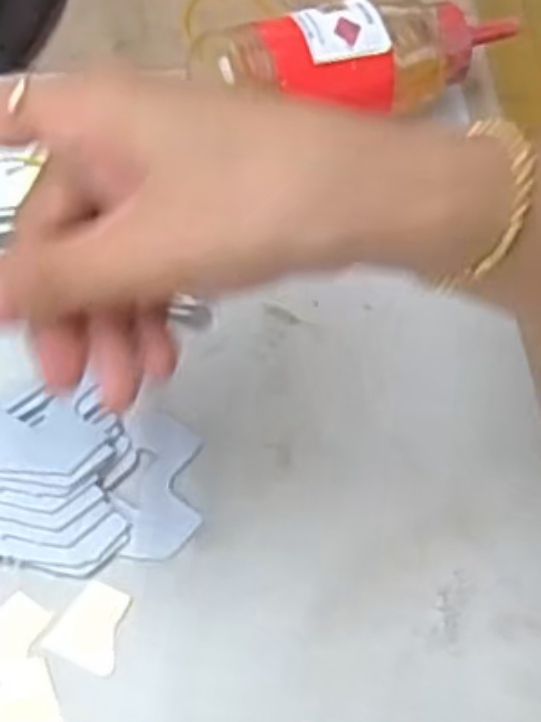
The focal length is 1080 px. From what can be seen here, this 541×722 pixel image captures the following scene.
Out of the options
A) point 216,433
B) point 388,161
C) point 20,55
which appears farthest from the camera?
point 20,55

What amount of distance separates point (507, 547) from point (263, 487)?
3.50 inches

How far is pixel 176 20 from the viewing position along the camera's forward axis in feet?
1.589

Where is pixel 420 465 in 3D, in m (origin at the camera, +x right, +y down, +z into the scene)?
(0.055, 0.039, 0.404)

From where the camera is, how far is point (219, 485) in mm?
391

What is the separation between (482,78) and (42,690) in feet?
1.043

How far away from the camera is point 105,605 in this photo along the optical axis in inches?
14.43

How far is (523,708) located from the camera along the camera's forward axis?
0.372 meters

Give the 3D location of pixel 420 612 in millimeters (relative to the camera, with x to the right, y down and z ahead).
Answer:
(52, 87, 381)

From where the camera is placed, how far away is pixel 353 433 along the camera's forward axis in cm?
40.8

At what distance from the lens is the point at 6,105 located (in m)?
0.278

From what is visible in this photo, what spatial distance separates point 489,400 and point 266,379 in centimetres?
8.4

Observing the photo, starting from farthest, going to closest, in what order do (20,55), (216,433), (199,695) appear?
(20,55) → (216,433) → (199,695)

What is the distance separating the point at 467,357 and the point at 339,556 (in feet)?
0.304

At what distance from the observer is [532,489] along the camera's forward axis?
400 mm

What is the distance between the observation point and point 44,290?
281 millimetres

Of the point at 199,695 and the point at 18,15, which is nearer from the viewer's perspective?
the point at 199,695

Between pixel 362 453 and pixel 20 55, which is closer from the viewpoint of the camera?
pixel 362 453

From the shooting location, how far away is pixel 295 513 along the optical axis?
392 millimetres

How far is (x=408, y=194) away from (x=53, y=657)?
19.5cm

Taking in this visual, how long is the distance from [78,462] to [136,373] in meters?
0.082

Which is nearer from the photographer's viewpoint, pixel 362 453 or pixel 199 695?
pixel 199 695

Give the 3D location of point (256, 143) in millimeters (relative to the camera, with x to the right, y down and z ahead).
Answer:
(-4, -55, 273)
